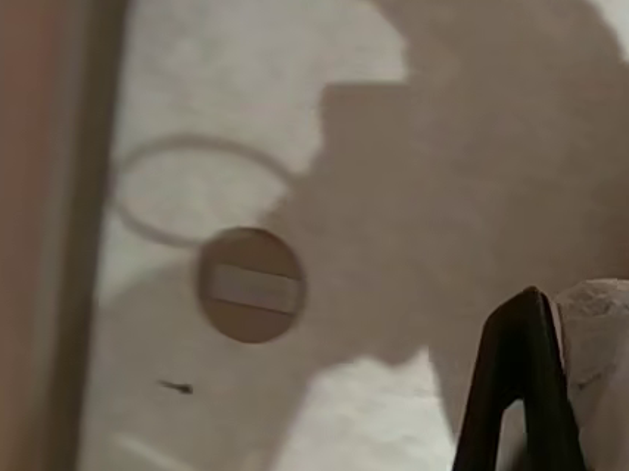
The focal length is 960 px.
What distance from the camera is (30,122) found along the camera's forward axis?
413 mm

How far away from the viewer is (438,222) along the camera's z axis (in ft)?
1.399

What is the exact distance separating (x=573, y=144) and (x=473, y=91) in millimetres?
48

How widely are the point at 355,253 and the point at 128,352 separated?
12.4 cm

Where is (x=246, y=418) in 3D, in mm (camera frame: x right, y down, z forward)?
(-32, 89, 466)

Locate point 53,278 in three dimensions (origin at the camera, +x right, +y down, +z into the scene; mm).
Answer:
(-115, 21, 458)

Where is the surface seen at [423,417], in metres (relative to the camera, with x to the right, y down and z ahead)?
(0.051, 0.085, 0.442)

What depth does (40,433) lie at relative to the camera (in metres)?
0.481

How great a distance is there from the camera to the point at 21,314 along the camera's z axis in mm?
442

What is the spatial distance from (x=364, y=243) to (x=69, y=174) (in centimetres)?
13.1

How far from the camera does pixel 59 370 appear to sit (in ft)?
1.566

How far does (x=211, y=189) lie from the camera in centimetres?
45.1

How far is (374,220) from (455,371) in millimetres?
79

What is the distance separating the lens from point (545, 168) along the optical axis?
0.410 meters

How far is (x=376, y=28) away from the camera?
1.379 feet

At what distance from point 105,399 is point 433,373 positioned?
165 mm

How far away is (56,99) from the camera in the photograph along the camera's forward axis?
426 millimetres

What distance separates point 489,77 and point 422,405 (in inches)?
5.96
